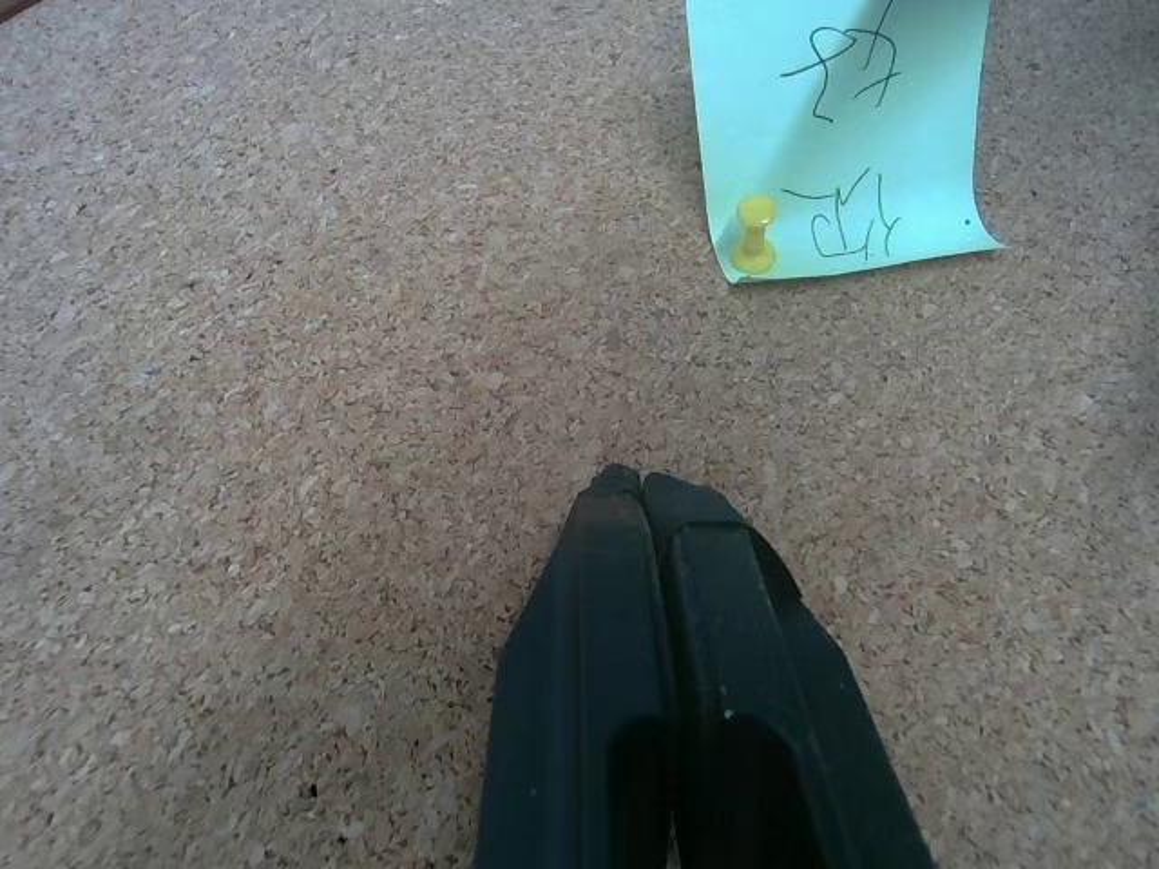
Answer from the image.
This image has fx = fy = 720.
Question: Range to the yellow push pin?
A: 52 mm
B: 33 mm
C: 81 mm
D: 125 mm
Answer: D

